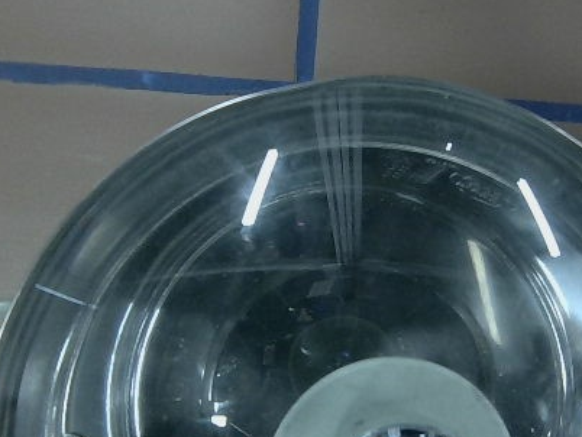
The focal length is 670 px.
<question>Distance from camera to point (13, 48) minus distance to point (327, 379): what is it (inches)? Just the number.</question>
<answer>6.8</answer>
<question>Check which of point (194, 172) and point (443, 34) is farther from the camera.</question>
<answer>point (443, 34)</answer>
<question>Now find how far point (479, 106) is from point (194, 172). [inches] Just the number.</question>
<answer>3.7</answer>
